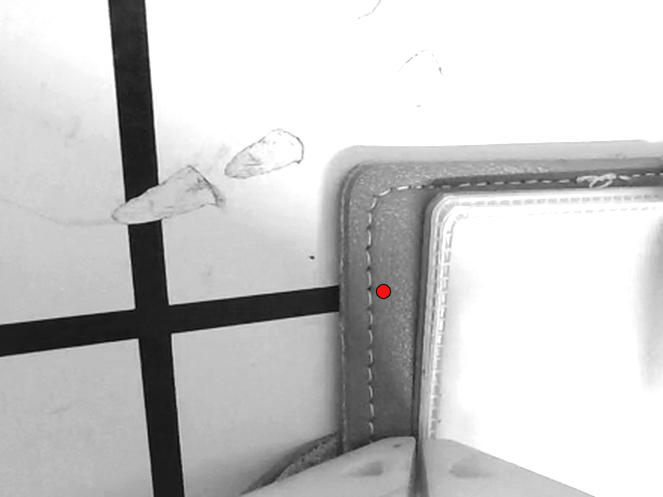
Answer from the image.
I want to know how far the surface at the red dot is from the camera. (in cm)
8.5 centimeters
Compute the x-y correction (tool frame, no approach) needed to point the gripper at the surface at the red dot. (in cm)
0.5 centimeters left and 2.9 centimeters up
